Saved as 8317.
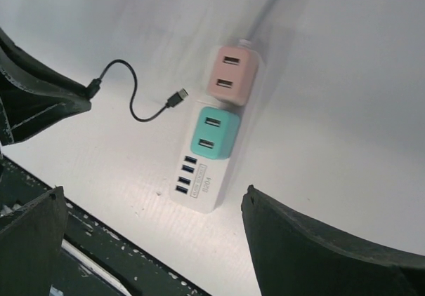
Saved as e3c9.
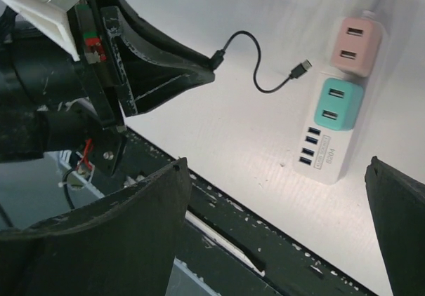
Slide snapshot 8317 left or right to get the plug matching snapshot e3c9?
right

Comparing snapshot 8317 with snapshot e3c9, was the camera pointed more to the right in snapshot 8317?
yes

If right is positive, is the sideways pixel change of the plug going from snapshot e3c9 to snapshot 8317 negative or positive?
negative

